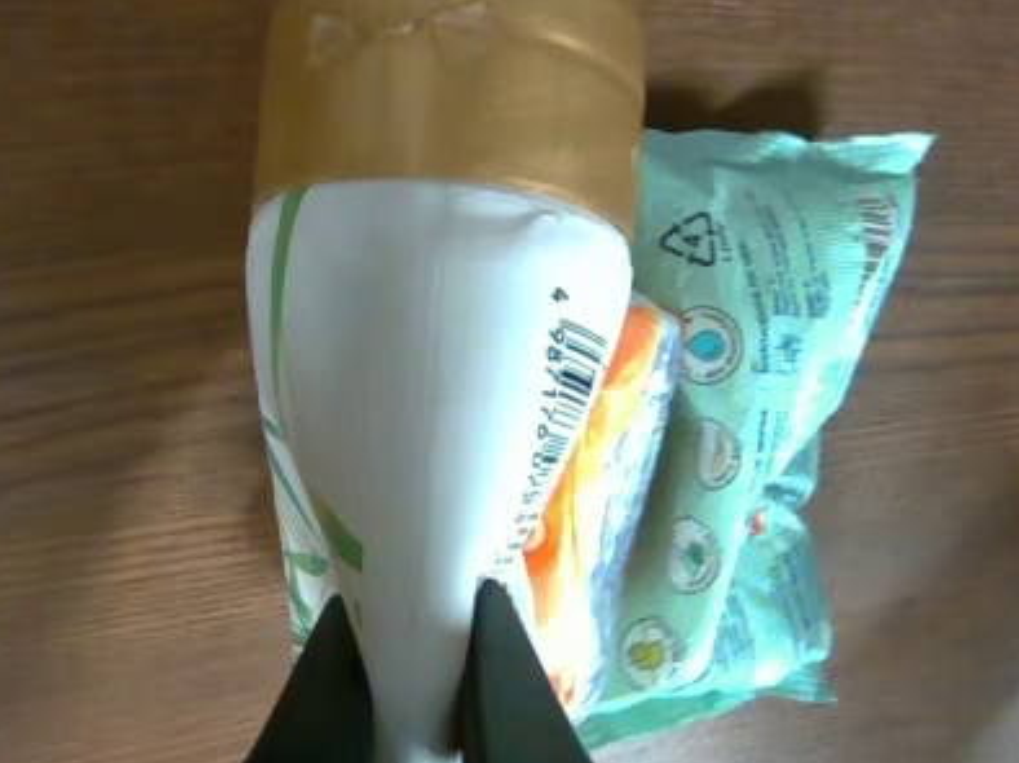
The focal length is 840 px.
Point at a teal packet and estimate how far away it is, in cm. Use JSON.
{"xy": [777, 210], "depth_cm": 15.8}
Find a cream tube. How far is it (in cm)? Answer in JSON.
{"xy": [438, 257], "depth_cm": 8.4}
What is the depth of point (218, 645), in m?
0.17
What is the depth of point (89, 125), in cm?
14.1
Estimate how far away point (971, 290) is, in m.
0.22
